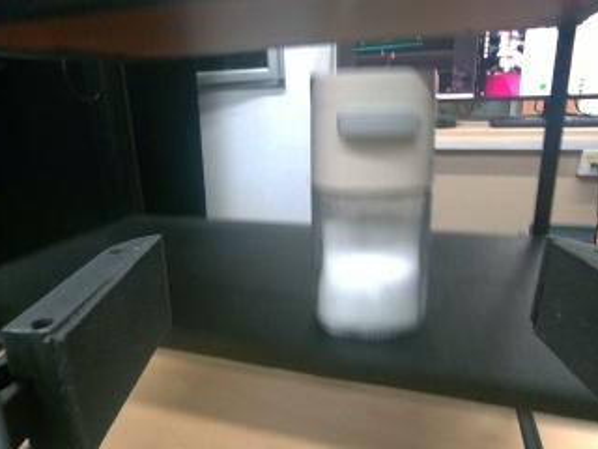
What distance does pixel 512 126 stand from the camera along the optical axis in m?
1.498

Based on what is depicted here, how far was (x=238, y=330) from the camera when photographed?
7.86 inches

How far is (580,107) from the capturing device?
155.2 centimetres

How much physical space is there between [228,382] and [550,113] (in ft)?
1.203

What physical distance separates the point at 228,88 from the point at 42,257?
1.452 meters

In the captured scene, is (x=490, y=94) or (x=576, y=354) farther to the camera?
(x=490, y=94)

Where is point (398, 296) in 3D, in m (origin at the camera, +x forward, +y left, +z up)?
(0.181, -0.045, -0.032)

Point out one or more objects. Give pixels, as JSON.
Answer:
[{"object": "container", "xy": [370, 199]}]

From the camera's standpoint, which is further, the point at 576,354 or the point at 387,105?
the point at 387,105

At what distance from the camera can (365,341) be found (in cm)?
18.4

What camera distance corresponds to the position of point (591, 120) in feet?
4.654

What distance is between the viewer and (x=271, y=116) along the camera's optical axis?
159.8cm

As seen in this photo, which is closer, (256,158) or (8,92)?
(8,92)

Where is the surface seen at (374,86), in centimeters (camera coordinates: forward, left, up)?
(17.6, -3.3, 6.0)

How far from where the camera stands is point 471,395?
157 mm

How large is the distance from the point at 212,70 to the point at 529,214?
1.313 m

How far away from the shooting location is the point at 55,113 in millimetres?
1446

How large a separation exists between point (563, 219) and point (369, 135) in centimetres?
148.8
